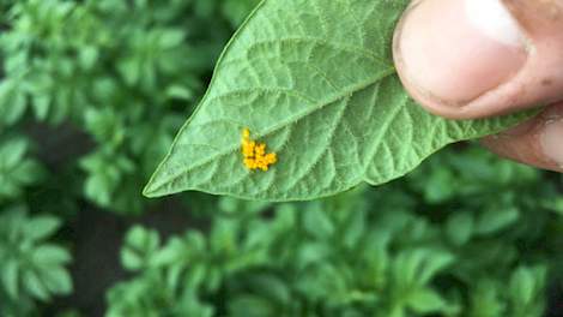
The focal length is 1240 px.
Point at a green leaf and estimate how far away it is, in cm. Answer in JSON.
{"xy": [496, 220], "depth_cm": 103.7}
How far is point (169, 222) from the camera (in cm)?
130.7
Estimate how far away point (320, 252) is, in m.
0.98
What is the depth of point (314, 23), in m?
0.57
